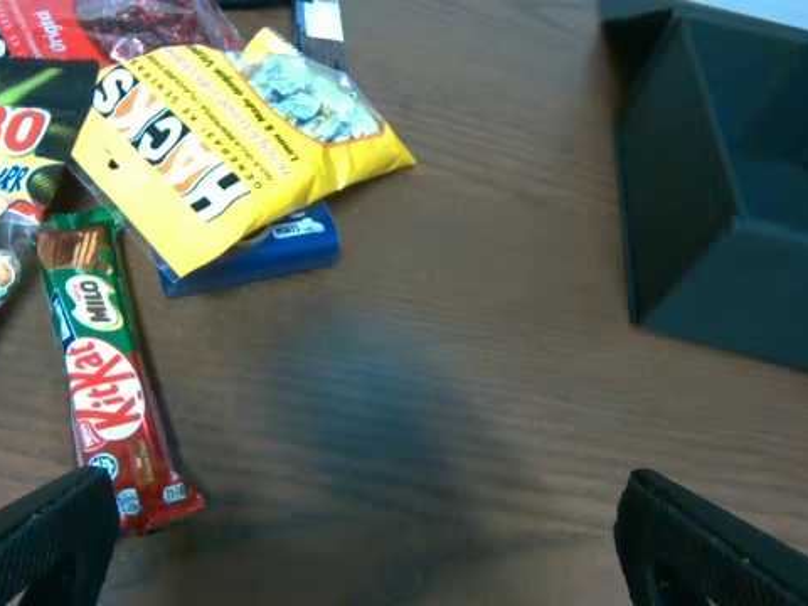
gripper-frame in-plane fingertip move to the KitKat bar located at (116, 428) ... Left by 8.0cm, then down by 4.3cm.
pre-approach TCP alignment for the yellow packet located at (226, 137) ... Left by 5.4cm, then up by 3.6cm.
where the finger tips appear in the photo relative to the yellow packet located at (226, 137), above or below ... Below.
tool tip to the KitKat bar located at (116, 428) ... 11.5cm.
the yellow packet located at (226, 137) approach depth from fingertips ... 15.4cm.
